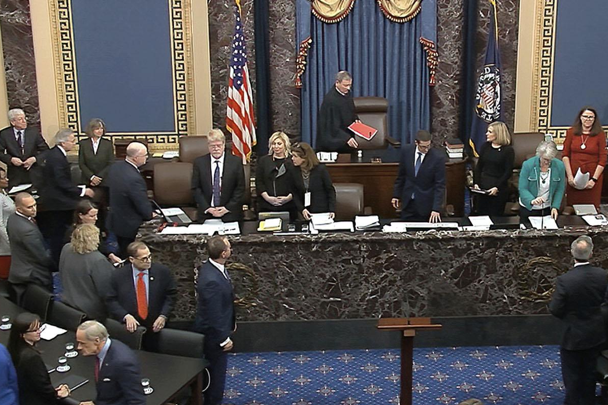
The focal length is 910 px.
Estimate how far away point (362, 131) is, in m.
10.242
